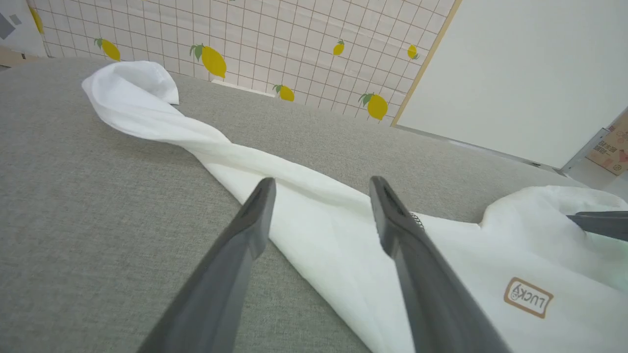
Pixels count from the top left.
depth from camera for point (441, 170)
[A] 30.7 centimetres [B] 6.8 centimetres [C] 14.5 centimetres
A

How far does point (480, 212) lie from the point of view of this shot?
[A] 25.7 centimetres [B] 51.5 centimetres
A

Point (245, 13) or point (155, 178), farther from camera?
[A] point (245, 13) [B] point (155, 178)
A

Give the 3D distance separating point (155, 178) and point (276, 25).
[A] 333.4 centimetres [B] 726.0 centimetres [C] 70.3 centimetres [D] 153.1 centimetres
C

